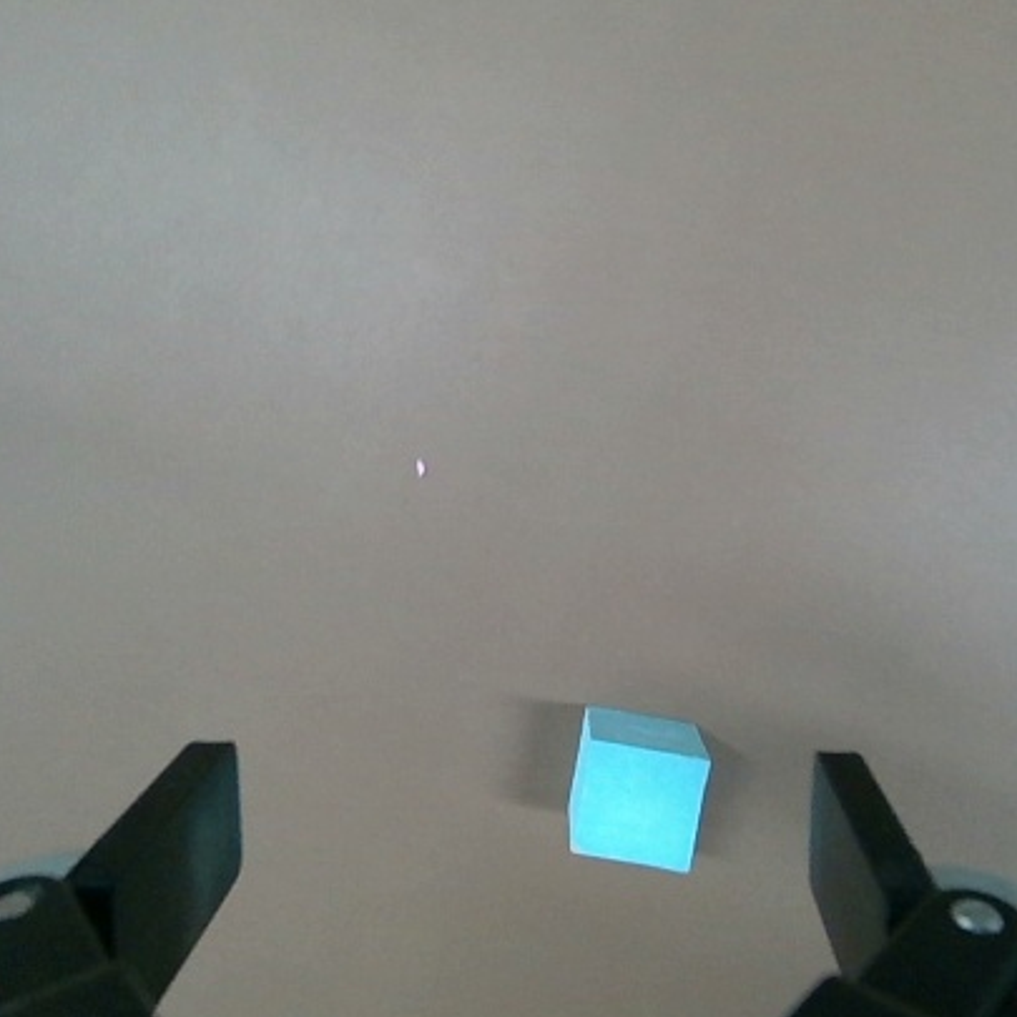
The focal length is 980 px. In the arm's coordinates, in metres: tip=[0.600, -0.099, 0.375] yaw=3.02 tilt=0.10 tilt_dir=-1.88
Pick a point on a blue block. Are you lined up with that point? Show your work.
Blue block: pixel (639, 787)
Going straight down, the gripper lands at: (559, 551)
Error right in the image ≈ 0.038 m
Error up in the image ≈ -0.112 m
Image right, in the arm's axes = (cos(yaw), sin(yaw)) = (cos(3.02), sin(3.02)) = (-0.993, 0.121)
Image up, in the arm's axes = (-sin(yaw), cos(yaw)) = (-0.121, -0.993)
Move = error right × image right + error up × image up = 0.038 × (-0.993, 0.121) + (-0.112) × (-0.121, -0.993) = (-0.024, 0.116) m
New position = tip + move = (0.600, -0.099) + (-0.024, 0.116) = (0.576, 0.017) m
Distance to move = √((-0.024)² + 0.116²) = 0.118 m
Lined up (within 0.02 m)? 0.118 ≥ 0.02, so no
